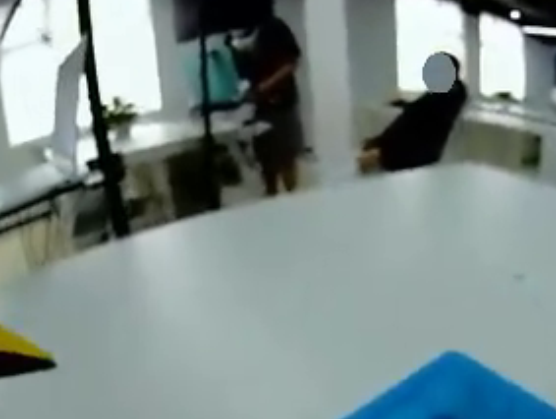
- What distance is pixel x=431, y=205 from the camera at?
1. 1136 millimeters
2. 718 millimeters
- 2
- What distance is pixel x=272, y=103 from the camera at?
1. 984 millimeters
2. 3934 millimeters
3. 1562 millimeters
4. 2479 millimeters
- 4
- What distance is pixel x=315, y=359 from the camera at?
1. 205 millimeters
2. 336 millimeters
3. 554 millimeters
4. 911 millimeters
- 2
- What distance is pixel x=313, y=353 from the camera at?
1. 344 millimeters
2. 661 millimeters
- 1
